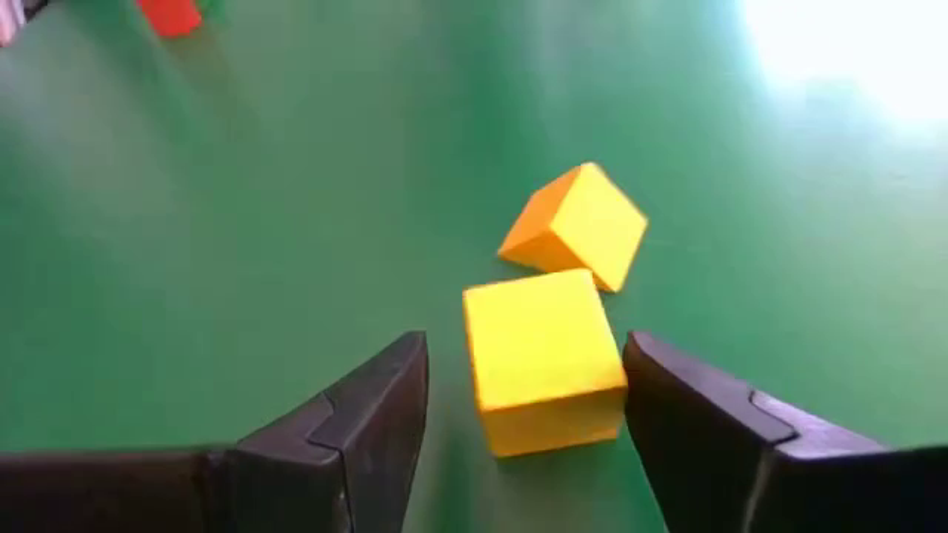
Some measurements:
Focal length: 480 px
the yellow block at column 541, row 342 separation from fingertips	0.008 meters.
